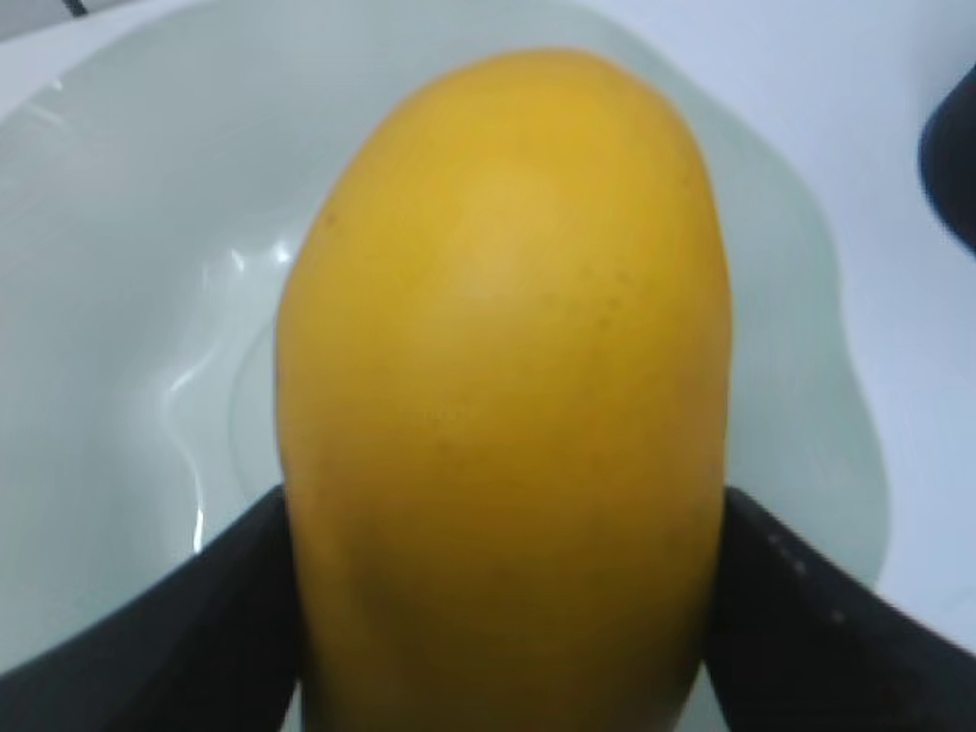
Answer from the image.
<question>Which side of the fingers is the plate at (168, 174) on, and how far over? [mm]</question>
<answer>Best guess: 87 mm to the left.</answer>
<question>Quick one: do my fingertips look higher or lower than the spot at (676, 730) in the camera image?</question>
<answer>The fingertips are higher in the camera image.</answer>
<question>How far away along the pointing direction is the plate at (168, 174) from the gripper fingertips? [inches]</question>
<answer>Around 4.0 in to go.</answer>
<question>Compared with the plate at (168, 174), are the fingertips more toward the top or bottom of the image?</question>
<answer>The fingertips are nearer the bottom of the image than the plate at (168, 174).</answer>
